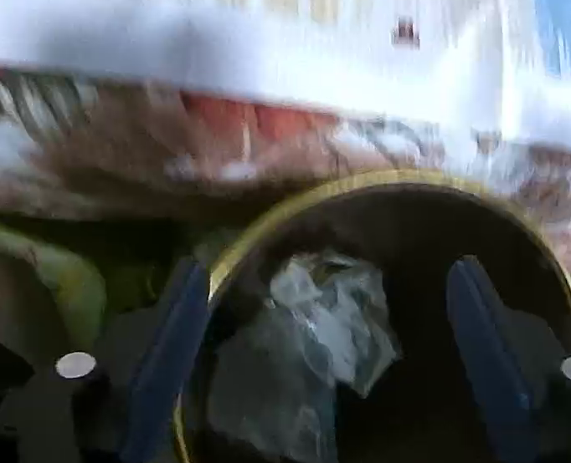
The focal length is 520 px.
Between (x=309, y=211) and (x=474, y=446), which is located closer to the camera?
(x=309, y=211)

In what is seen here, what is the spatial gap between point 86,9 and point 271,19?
0.09 meters

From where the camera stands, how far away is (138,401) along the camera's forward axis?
0.258 ft

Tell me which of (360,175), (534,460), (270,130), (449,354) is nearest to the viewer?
(534,460)

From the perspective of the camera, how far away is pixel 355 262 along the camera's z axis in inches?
16.81

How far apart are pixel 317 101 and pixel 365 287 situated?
23.6 centimetres

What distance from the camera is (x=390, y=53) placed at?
0.23 metres

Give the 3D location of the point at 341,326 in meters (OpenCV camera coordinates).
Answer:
(0.045, 0.079, 0.420)

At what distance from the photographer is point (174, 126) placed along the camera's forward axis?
0.23 meters

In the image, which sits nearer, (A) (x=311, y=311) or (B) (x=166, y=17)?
(B) (x=166, y=17)

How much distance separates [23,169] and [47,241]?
0.23 metres

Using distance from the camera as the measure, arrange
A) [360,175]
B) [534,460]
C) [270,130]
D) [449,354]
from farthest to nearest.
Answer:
[449,354] → [360,175] → [270,130] → [534,460]

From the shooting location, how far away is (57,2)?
198mm

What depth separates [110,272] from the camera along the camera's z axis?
514 mm

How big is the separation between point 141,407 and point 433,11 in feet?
0.74

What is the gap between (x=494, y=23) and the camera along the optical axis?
0.23 meters

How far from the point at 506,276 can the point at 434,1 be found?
18.7cm

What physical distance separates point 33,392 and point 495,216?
0.873 feet

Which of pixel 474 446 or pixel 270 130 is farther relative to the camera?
pixel 474 446

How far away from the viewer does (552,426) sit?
67mm

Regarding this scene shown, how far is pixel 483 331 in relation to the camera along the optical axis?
0.303 feet

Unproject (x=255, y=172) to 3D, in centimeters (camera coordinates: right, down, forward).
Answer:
(-1.5, -2.9, 25.5)

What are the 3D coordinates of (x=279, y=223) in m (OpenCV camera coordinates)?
(-0.003, -0.004, 0.255)
